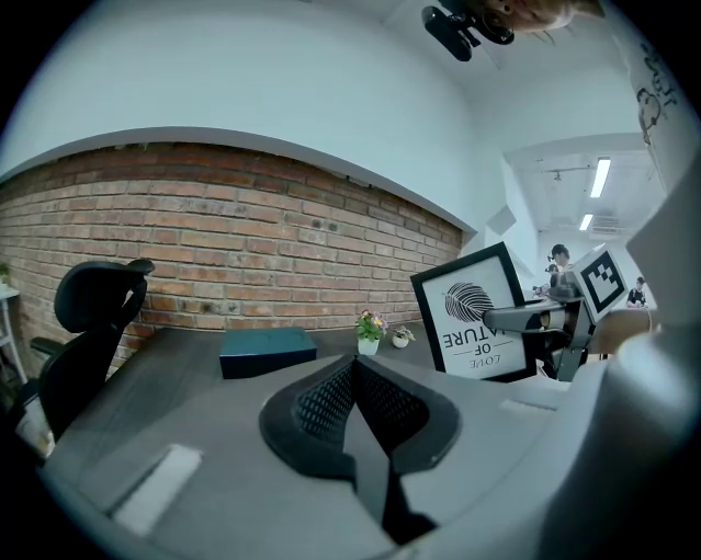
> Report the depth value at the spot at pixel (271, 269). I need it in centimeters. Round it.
Depth: 56cm.
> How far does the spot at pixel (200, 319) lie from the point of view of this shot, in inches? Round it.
I'd say 18in.
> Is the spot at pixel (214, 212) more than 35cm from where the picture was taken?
Yes
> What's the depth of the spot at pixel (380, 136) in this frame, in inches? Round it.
The spot at pixel (380, 136) sits about 21in away.
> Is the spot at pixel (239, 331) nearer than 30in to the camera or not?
Yes
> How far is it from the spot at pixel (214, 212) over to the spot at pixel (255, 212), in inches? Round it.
6in
